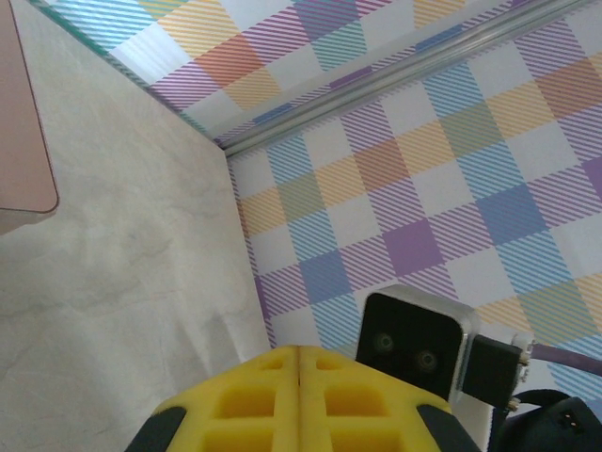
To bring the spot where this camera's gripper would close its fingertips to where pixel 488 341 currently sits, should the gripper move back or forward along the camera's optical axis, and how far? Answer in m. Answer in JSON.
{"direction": "forward", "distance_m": 0.042}

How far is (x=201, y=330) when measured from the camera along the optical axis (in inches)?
19.18

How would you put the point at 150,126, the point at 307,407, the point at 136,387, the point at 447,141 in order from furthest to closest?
1. the point at 447,141
2. the point at 150,126
3. the point at 136,387
4. the point at 307,407

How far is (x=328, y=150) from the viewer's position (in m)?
0.775

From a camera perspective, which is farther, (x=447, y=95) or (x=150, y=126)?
(x=447, y=95)

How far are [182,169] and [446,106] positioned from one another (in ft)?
1.666

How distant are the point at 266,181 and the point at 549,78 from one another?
56.8 centimetres

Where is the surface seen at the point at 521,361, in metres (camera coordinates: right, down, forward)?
(0.081, 0.048, 0.132)

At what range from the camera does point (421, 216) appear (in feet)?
2.264

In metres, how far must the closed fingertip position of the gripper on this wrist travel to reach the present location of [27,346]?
0.276

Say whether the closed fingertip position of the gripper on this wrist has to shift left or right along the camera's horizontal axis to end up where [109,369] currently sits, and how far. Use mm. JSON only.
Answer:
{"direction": "left", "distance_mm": 171}

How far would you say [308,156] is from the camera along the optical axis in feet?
2.579

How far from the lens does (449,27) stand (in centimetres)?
67.6

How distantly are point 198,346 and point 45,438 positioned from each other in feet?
0.698

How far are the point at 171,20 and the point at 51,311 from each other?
41.0cm

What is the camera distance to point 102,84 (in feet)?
1.544

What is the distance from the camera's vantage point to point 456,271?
653 mm

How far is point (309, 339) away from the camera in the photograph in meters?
0.712

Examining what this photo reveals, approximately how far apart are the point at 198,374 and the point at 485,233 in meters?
0.524

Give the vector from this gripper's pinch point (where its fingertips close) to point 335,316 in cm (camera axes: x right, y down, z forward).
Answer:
(7.5, 13.6, 61.3)

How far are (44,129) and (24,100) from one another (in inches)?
5.30

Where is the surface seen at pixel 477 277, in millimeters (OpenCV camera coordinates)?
(317, 87, 641)

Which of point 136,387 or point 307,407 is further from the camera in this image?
point 136,387

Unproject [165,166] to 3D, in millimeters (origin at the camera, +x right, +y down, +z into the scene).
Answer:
(-193, -90, 545)

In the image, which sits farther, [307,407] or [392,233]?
[392,233]

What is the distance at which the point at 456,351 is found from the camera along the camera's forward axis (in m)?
0.137

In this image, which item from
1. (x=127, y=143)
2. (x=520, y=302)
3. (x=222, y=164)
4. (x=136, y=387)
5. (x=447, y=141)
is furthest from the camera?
(x=222, y=164)
